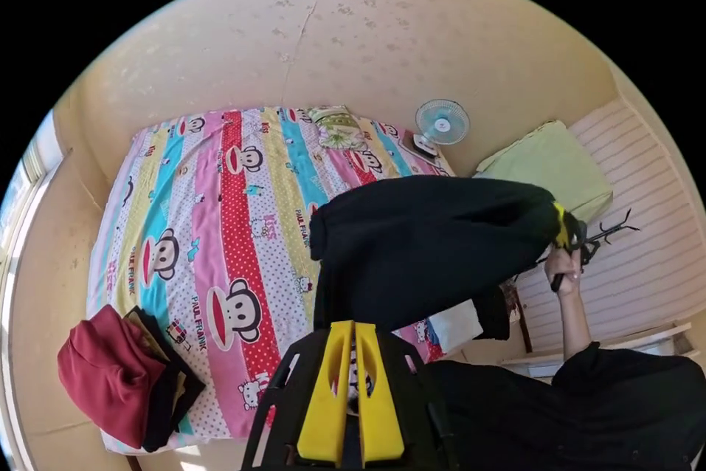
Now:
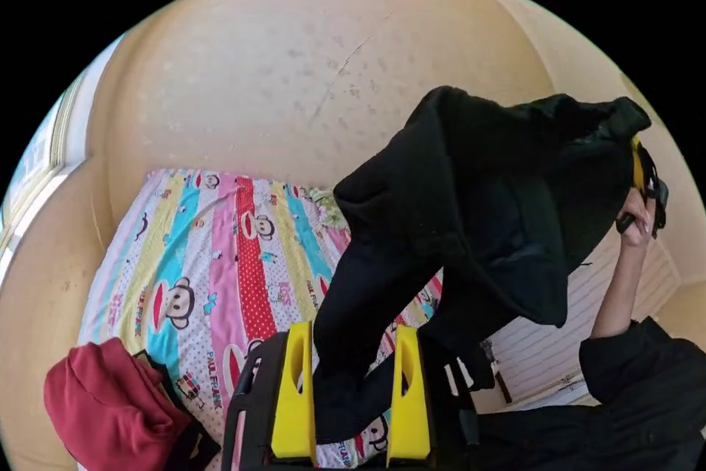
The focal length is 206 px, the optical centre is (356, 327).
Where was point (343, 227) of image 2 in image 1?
[348, 146]
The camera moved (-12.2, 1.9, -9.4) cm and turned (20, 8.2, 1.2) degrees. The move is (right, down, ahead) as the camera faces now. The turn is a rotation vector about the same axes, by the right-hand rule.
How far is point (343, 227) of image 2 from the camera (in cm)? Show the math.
In image 1: (348, 146)
Lens distortion: too large to triangulate
Depth ~ 119.9 cm
